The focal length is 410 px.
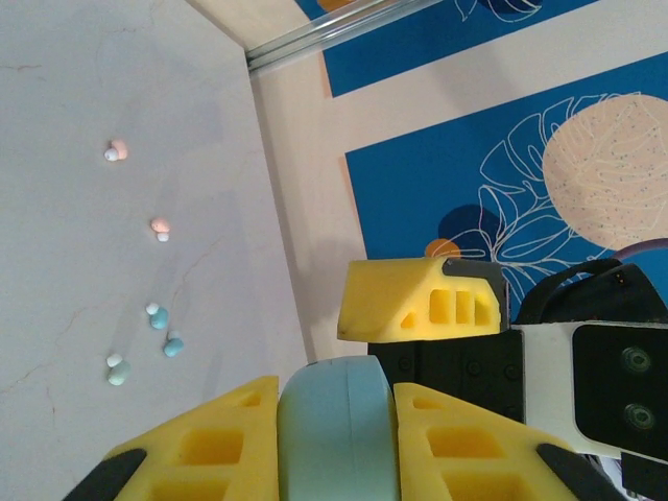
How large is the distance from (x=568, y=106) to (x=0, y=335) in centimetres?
77.4

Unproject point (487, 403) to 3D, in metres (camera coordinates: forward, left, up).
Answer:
(0.166, -0.062, -0.063)

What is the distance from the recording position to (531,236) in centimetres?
67.4

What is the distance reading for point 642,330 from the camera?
0.14m

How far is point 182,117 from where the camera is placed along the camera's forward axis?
0.54 metres

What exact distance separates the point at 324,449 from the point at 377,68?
2.582 ft

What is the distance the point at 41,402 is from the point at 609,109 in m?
0.81

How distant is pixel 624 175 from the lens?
634 mm

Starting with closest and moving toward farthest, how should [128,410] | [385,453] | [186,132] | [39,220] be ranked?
[385,453], [39,220], [128,410], [186,132]

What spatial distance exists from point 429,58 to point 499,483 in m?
0.78

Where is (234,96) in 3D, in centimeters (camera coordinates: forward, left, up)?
(69.0, 17.0, 25.6)

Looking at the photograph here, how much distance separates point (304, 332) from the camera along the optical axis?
80.3cm

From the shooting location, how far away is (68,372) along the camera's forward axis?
12.78 inches

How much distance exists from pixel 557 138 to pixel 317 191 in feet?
1.39

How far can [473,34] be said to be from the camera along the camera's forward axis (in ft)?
2.31

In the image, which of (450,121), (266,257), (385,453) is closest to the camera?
(385,453)

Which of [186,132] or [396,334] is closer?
[396,334]

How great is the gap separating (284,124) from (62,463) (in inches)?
26.30

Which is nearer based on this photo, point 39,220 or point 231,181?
point 39,220

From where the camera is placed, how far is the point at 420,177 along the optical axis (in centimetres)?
73.4

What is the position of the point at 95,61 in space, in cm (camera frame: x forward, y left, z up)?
(42.3, 25.0, 19.5)

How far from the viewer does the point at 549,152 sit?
2.188ft
